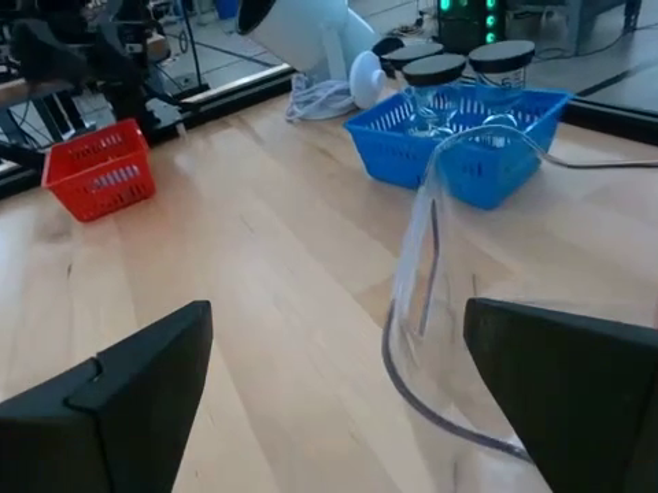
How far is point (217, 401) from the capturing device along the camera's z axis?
0.824 feet

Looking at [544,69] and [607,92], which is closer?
[607,92]

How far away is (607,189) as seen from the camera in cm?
34.5

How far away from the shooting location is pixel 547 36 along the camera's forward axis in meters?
3.41

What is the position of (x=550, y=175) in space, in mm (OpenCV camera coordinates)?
(180, -58, 373)

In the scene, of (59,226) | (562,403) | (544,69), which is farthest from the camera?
(544,69)

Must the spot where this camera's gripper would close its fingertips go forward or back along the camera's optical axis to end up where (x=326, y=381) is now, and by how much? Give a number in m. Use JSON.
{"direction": "forward", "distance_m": 0.140}

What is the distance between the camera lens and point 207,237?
1.311 ft

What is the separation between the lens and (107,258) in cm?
40.5

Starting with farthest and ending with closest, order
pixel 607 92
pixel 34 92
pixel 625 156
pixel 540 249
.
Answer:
pixel 607 92 → pixel 34 92 → pixel 625 156 → pixel 540 249

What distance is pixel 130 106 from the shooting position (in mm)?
613

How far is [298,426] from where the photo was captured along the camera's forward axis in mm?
230

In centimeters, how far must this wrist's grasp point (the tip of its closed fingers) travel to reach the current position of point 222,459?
15.5

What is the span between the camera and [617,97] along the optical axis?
236.0 cm

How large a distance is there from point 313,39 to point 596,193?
34.8 centimetres

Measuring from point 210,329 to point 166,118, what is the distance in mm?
624

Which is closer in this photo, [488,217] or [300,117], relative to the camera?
[488,217]

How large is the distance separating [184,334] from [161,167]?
525 mm

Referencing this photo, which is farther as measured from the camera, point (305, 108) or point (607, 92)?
point (607, 92)

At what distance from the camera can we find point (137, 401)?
0.07m

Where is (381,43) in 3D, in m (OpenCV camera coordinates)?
(0.069, -0.269, 0.590)

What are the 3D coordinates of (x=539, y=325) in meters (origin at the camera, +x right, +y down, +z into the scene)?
(0.038, 0.014, 0.083)

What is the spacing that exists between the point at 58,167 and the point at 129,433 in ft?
1.84

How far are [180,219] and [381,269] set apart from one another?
0.23 meters

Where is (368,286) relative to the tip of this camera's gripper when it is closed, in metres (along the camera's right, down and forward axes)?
(0.022, 0.009, 0.197)

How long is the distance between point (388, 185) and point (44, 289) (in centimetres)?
32.4

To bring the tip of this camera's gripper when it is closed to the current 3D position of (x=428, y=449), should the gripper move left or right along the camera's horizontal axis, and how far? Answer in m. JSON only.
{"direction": "right", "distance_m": 0.042}
